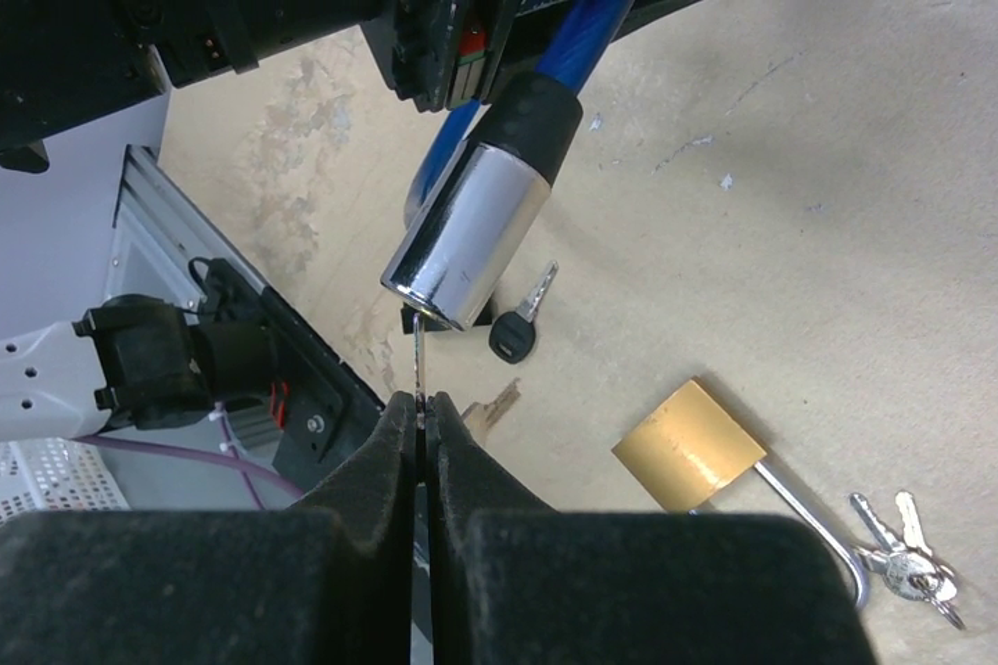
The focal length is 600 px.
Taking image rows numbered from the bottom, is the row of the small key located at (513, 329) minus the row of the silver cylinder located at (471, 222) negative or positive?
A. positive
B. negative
B.
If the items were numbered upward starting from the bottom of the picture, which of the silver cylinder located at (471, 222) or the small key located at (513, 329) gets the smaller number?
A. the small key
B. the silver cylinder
A.
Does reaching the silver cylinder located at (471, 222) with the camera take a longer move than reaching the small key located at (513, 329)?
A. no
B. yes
A.
